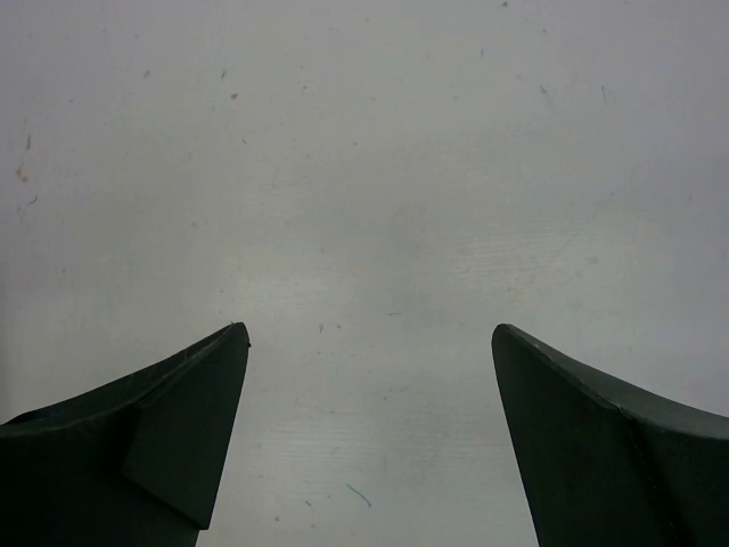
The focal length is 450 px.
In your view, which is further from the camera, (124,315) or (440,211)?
(124,315)

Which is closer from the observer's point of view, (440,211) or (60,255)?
(440,211)

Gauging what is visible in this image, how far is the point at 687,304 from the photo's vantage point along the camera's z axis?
0.303 metres

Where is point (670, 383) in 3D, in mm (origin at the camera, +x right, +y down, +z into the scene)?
(202, 70, 301)

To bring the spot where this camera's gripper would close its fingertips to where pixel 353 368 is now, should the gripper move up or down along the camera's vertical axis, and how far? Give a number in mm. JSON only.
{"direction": "down", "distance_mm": 53}

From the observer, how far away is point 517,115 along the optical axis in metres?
0.345

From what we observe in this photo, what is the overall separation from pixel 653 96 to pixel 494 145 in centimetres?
11.5

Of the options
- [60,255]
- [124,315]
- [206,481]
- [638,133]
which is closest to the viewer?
[206,481]

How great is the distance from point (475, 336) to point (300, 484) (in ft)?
0.613

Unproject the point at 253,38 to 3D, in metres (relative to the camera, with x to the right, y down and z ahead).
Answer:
(-0.113, -0.227, 0.417)

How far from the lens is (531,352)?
0.114 meters

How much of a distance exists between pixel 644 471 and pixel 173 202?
1.433ft

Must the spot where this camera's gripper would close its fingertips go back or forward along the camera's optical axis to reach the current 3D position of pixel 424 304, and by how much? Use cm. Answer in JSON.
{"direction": "forward", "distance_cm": 20.2}

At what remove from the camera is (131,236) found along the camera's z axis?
0.433 m

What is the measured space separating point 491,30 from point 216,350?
1.154 feet

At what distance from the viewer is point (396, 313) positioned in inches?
14.02

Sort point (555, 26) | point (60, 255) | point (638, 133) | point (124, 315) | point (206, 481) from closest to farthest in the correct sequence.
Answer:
point (206, 481), point (638, 133), point (555, 26), point (124, 315), point (60, 255)

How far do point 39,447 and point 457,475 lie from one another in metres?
0.320

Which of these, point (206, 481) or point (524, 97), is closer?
point (206, 481)

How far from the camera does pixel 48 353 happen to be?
447 millimetres

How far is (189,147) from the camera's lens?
0.424m

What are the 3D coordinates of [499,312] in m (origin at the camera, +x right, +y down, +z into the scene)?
(0.094, 0.024, 0.335)

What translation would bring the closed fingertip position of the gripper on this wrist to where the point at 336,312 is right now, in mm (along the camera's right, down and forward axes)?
(-29, 9, 220)

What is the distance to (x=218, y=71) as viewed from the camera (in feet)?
1.391

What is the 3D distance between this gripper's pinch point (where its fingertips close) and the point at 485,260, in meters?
0.214

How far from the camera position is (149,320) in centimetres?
41.8

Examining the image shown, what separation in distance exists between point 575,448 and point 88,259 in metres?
0.485
